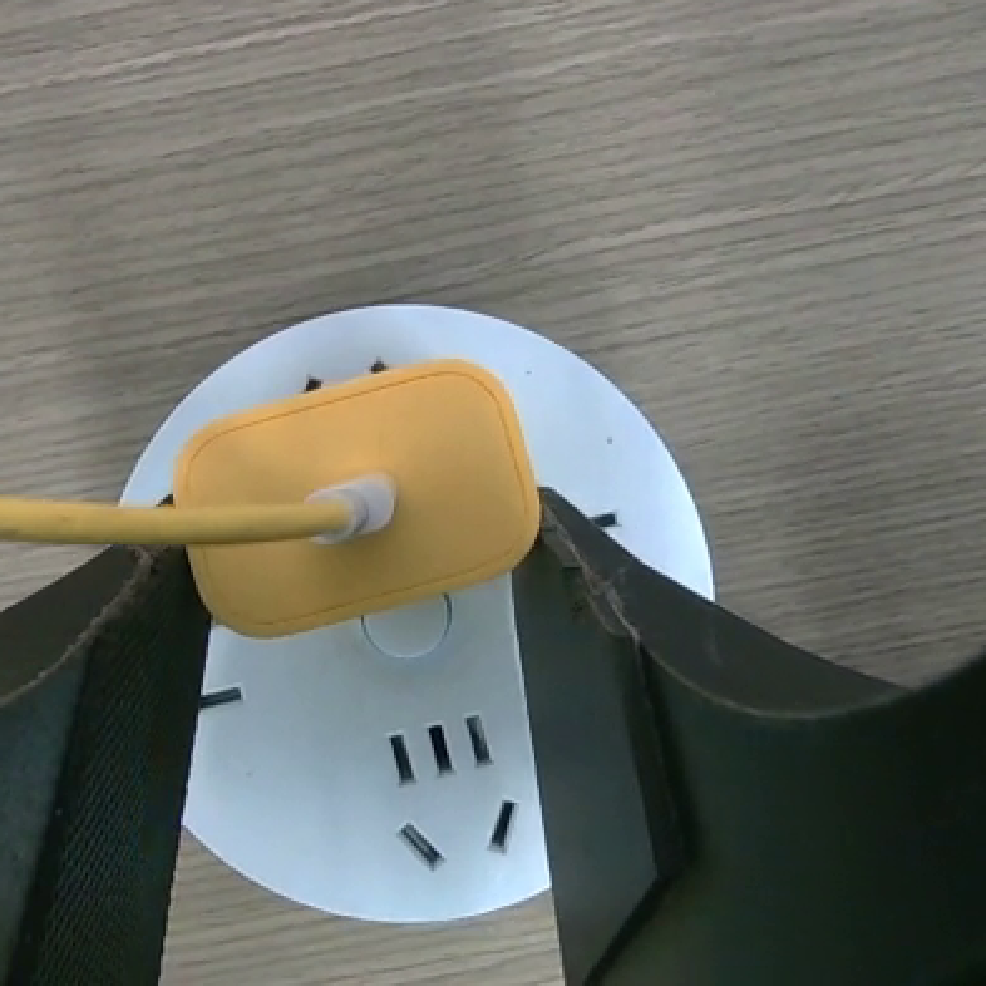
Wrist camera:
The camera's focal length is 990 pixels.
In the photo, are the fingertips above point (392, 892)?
yes
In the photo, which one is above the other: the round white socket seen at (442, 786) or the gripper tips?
the gripper tips
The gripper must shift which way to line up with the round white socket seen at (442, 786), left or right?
right
